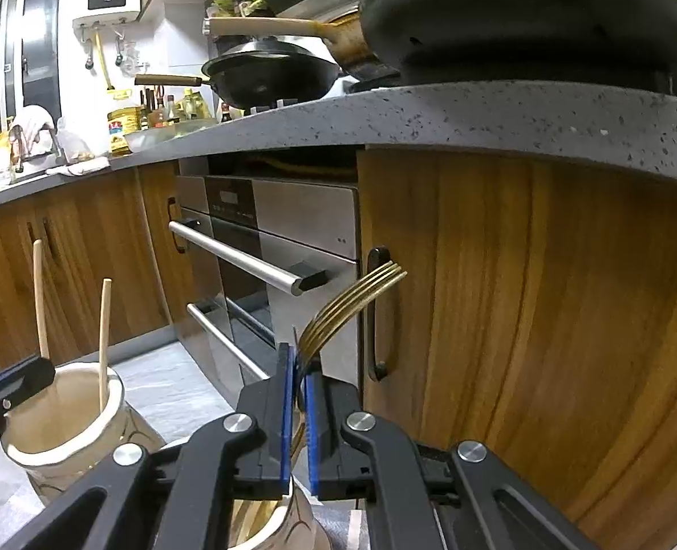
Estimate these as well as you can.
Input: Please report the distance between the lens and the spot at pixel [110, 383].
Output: 0.152 m
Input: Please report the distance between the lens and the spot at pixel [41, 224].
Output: 0.851 m
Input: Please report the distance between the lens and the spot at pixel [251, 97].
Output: 0.807 m
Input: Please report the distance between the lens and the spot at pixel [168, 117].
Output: 1.247 m
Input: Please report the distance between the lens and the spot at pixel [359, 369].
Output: 0.414 m
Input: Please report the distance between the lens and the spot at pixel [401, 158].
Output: 0.278 m
